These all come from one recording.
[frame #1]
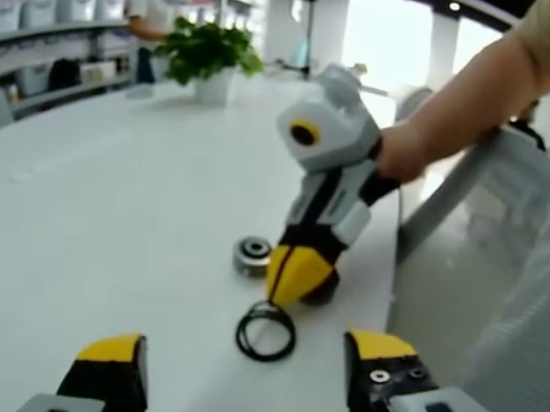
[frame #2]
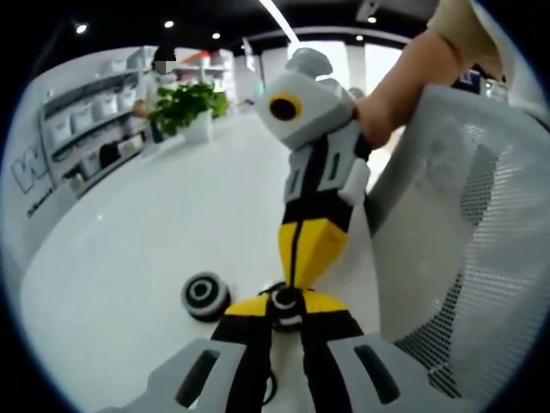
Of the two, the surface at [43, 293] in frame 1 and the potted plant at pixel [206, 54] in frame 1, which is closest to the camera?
The surface at [43, 293] in frame 1
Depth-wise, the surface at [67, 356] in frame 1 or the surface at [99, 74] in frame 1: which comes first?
The surface at [67, 356] in frame 1
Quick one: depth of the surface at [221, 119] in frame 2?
Approx. 137.5 cm
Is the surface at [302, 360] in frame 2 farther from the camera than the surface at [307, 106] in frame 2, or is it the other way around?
The surface at [307, 106] in frame 2
